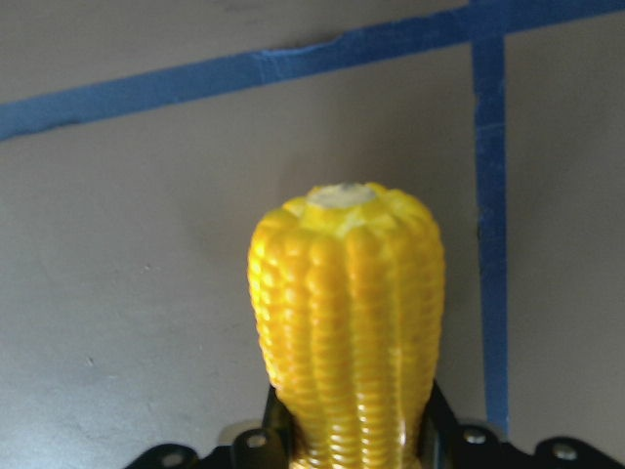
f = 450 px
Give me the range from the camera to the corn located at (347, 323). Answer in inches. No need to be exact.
roughly 4 inches
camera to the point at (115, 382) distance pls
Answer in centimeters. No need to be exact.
roughly 17 centimeters
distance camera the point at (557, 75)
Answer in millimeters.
roughly 138 millimeters
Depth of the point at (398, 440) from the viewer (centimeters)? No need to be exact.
roughly 13 centimeters
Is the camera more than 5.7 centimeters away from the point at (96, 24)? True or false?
true
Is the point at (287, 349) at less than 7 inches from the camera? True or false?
true
